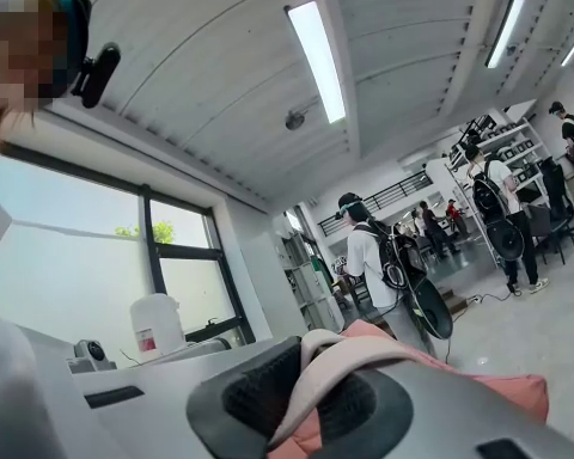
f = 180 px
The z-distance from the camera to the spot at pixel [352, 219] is 131.1 centimeters.
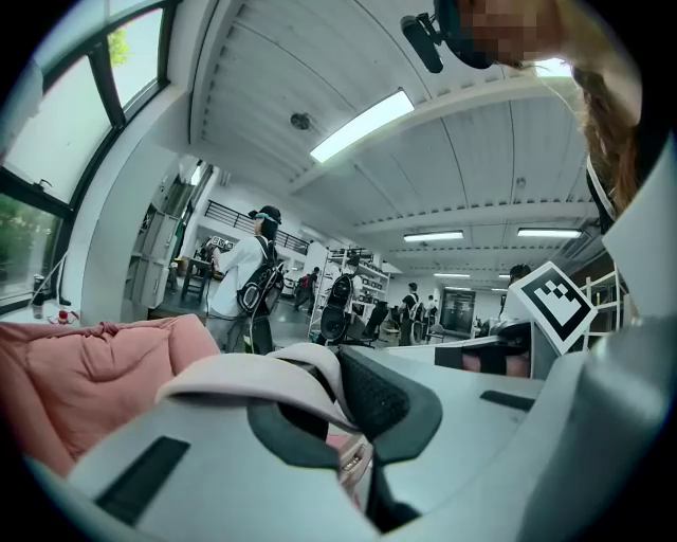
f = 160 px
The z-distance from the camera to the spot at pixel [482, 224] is 251.9 centimeters.
